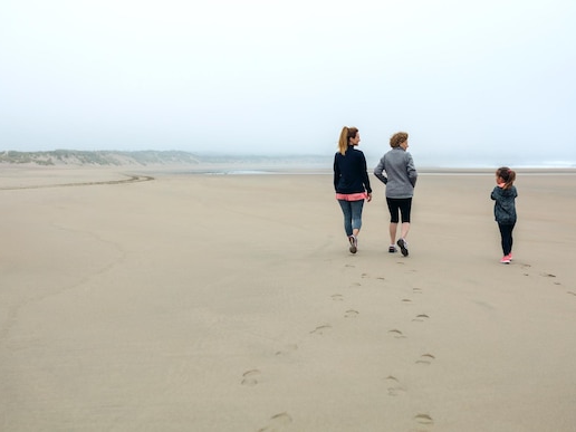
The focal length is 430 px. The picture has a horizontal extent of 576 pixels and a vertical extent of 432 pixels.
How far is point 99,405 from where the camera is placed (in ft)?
7.80

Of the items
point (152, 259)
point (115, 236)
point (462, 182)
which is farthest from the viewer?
point (462, 182)

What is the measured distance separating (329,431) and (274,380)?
568 mm

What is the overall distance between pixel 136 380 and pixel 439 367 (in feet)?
6.22

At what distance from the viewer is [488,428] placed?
85.1 inches

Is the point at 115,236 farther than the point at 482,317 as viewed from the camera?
Yes

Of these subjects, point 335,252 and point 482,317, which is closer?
point 482,317

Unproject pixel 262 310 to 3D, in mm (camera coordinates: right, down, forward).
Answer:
(-223, 842, 3838)

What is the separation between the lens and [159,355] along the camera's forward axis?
2.98 meters

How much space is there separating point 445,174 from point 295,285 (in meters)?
32.3

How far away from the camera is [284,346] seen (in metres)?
3.10

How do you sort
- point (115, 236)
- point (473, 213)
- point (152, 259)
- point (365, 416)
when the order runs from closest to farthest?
point (365, 416)
point (152, 259)
point (115, 236)
point (473, 213)

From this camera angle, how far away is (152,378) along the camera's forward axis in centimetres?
266

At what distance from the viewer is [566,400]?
94.2 inches

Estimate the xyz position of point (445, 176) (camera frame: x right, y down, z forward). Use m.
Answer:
(11.19, -2.76, 30.63)

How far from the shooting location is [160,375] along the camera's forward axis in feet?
8.86

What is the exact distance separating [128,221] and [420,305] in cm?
693

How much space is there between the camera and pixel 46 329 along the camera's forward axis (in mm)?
3388

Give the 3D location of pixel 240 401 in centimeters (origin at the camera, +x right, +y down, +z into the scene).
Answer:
(-26, 103, 241)

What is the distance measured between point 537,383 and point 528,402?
10.3 inches

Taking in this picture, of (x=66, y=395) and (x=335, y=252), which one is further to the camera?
(x=335, y=252)

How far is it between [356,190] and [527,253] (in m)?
2.72

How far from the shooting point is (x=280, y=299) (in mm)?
4145
